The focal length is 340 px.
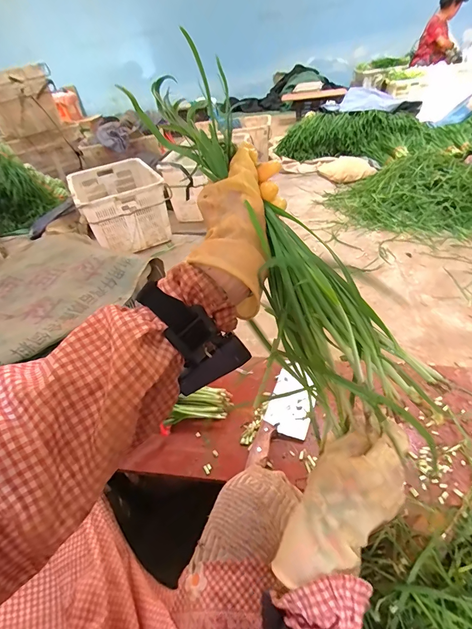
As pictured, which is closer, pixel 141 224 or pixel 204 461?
pixel 204 461

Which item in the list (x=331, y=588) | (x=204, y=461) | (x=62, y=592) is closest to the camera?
(x=331, y=588)

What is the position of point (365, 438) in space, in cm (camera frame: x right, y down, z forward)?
(11.7, 11.2, 30.6)

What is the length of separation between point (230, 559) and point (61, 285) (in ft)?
2.83

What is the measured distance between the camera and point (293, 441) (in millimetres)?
606

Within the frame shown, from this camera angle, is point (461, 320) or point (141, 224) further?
point (141, 224)

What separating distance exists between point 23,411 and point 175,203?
208.4cm

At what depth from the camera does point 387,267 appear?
65.09 inches

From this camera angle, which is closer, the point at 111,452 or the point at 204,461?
the point at 111,452

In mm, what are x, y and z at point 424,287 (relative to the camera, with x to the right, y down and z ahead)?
(841, -123, 1505)

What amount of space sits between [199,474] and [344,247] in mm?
1510

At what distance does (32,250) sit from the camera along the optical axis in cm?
114.1

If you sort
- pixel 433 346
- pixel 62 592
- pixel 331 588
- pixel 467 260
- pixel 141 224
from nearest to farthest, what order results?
1. pixel 331 588
2. pixel 62 592
3. pixel 433 346
4. pixel 467 260
5. pixel 141 224

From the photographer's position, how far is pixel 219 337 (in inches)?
11.74

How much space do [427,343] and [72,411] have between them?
4.111ft

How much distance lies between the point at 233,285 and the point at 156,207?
1837 millimetres

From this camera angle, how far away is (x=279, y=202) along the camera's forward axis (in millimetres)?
297

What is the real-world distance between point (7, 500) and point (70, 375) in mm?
75

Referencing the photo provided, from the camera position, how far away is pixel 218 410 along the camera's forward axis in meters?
0.65

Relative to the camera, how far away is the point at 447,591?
554mm

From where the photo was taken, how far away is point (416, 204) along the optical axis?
1.90 m

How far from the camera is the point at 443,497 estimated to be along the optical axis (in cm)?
51.1

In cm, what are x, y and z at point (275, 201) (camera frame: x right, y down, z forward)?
(3.4, -10.0, 29.7)
